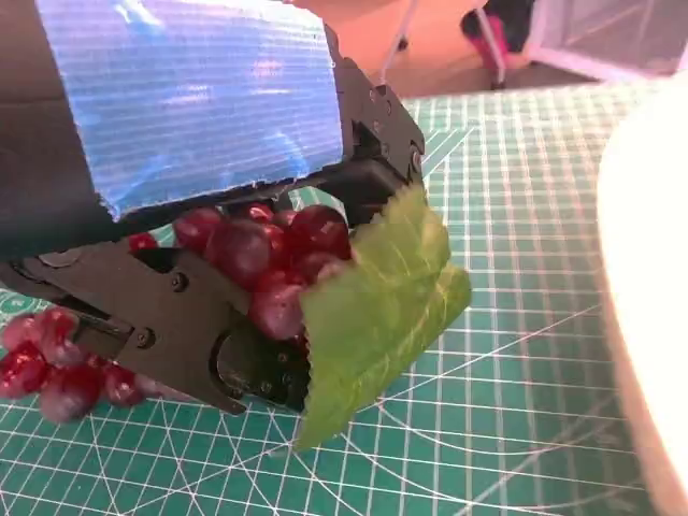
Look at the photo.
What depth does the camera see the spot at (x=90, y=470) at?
14.8 centimeters from the camera.

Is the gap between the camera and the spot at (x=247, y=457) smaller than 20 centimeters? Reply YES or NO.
YES

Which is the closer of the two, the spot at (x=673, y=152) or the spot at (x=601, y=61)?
The spot at (x=673, y=152) sits closer.

